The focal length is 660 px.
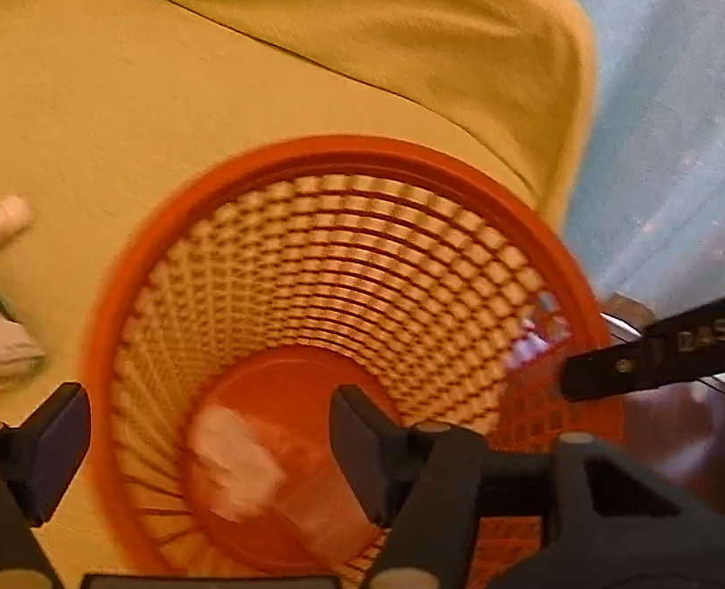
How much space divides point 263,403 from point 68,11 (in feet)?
1.476

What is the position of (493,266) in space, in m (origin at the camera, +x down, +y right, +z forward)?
(-0.012, 0.061, 0.305)

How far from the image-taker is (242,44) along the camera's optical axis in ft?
2.038

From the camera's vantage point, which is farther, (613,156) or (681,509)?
(613,156)

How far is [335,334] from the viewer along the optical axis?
391mm

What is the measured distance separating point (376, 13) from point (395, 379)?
374 mm

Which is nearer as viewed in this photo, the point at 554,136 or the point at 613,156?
the point at 554,136

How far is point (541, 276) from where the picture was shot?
11.25 inches

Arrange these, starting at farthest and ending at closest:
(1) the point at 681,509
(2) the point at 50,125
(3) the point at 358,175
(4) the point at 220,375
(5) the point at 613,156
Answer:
(5) the point at 613,156
(2) the point at 50,125
(4) the point at 220,375
(3) the point at 358,175
(1) the point at 681,509

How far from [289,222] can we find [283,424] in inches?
5.34

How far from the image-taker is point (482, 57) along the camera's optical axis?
1.990 feet

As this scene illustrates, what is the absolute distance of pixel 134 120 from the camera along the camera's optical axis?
519 mm

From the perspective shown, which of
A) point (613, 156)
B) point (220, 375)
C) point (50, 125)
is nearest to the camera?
point (220, 375)

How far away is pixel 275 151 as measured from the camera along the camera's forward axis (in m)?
0.268

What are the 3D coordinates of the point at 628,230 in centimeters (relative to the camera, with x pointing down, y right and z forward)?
(-7.6, 35.4, 82.5)

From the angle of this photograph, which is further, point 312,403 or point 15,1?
point 15,1

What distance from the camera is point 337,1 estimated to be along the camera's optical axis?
1.962 feet

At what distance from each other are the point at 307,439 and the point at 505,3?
41.4cm

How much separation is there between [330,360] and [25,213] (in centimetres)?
23.2

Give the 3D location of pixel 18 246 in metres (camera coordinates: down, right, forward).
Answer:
(-0.032, -0.238, 0.419)

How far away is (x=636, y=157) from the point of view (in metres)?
0.775

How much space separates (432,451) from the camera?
100 millimetres

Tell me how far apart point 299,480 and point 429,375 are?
0.096 m
